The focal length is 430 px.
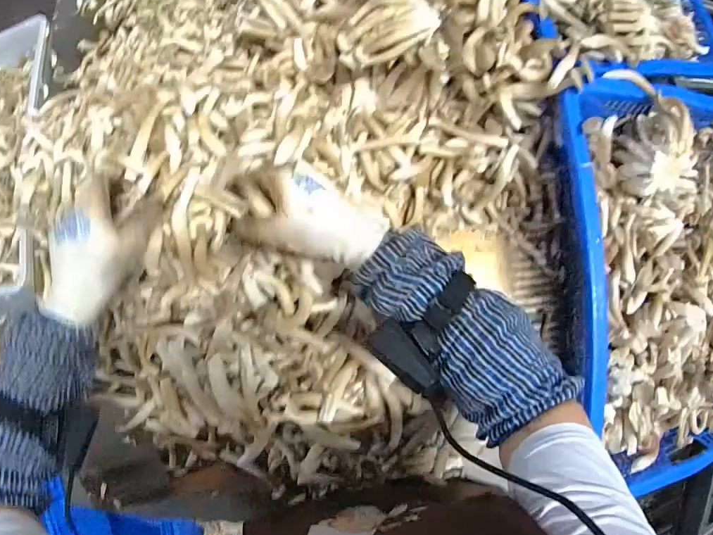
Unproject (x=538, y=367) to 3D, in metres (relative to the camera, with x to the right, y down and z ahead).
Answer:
(0.161, 0.086, 0.345)

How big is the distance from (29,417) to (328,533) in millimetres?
292

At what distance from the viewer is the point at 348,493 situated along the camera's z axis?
598 millimetres

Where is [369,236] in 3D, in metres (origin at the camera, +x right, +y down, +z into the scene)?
(0.012, -0.028, 0.395)

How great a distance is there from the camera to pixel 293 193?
39.6cm

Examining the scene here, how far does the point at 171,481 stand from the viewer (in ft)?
1.917

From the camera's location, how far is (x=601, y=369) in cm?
46.2

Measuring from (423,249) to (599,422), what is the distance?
33.9 cm

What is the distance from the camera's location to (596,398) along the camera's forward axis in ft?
1.504

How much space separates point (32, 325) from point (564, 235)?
70.8 cm

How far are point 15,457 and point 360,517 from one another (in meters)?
0.334

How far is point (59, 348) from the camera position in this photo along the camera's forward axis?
303 millimetres

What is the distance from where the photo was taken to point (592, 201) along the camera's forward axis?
1.590ft

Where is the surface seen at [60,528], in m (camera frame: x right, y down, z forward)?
(-0.725, 0.713, 0.776)

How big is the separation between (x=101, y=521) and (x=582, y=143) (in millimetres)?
1418

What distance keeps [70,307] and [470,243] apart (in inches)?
21.04

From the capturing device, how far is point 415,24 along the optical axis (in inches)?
19.01

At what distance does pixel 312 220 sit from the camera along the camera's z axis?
1.284ft
